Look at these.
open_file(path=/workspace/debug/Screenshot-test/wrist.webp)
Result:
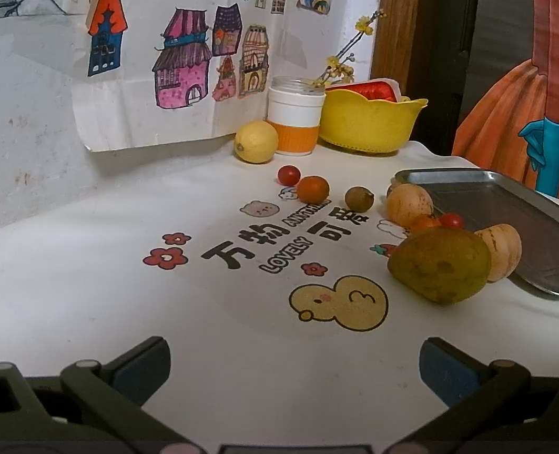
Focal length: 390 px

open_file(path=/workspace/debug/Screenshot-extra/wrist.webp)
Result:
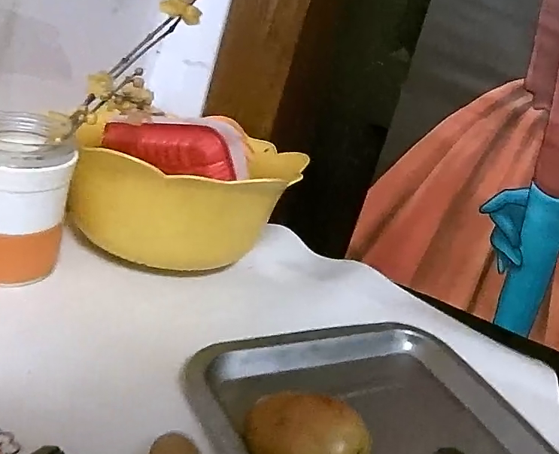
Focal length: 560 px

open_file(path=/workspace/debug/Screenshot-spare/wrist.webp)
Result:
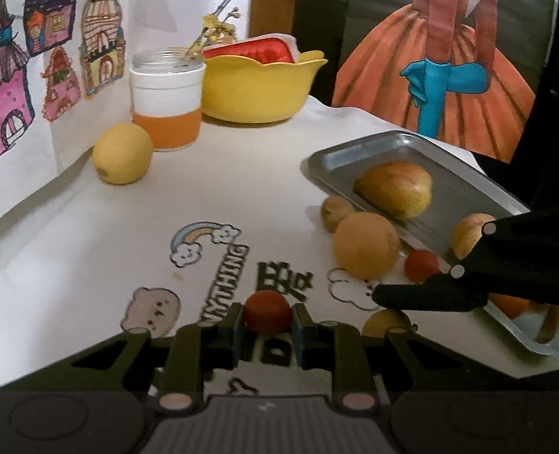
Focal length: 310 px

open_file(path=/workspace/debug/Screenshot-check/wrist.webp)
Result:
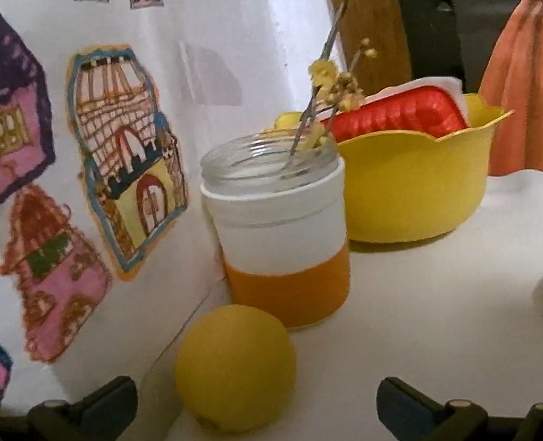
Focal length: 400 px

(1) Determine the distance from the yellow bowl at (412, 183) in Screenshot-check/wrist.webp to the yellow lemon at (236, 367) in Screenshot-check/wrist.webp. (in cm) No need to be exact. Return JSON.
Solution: {"estimate_cm": 17}
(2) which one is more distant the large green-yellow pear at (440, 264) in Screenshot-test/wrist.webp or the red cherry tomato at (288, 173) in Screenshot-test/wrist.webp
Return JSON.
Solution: {"estimate": "red cherry tomato"}
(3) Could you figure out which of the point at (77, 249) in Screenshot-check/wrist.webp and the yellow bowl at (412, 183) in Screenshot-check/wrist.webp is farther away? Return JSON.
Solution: {"estimate": "yellow bowl at (412, 183) in Screenshot-check/wrist.webp"}
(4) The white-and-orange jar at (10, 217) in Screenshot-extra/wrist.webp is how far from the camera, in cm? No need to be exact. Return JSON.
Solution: {"estimate_cm": 33}
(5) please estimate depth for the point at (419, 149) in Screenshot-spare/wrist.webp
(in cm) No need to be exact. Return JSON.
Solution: {"estimate_cm": 38}
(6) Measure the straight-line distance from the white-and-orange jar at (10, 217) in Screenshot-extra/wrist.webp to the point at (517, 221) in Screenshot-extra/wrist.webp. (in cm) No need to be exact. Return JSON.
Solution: {"estimate_cm": 65}
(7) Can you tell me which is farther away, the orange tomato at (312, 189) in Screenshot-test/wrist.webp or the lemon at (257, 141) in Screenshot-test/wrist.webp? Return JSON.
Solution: {"estimate": "lemon"}
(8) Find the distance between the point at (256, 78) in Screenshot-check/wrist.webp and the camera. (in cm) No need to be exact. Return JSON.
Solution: {"estimate_cm": 35}
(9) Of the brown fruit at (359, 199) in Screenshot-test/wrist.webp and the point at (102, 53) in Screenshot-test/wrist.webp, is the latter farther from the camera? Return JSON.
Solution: {"estimate": false}
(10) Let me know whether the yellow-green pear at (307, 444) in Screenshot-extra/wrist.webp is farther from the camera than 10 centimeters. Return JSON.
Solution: {"estimate": true}
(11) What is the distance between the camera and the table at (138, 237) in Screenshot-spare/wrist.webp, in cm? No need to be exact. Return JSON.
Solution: {"estimate_cm": 21}
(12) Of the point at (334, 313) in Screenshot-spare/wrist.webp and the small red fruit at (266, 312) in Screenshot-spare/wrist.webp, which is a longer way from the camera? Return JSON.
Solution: {"estimate": "point at (334, 313) in Screenshot-spare/wrist.webp"}
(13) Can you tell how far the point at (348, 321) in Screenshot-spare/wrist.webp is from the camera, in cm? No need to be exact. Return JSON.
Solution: {"estimate_cm": 18}
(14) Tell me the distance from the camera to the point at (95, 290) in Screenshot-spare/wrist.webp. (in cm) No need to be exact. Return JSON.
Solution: {"estimate_cm": 17}
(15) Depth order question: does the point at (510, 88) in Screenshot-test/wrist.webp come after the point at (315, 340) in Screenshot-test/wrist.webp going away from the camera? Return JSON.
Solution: {"estimate": true}
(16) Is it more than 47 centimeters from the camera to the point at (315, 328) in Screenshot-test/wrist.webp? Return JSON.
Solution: {"estimate": false}
